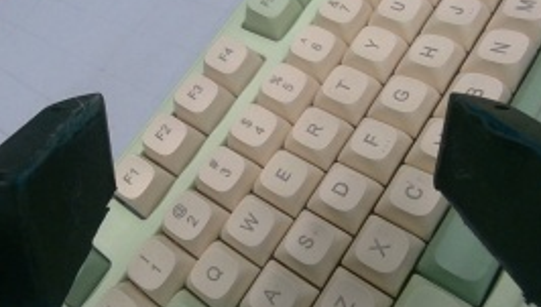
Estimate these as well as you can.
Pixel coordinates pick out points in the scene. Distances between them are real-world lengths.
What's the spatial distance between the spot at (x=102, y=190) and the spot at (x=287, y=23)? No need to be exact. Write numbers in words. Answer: eleven centimetres
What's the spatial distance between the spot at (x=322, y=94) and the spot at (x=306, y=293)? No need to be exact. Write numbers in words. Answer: seven centimetres
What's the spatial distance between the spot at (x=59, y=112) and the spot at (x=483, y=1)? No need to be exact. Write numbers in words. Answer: fourteen centimetres
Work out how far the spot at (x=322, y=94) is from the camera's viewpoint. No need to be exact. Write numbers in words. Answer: fifteen centimetres
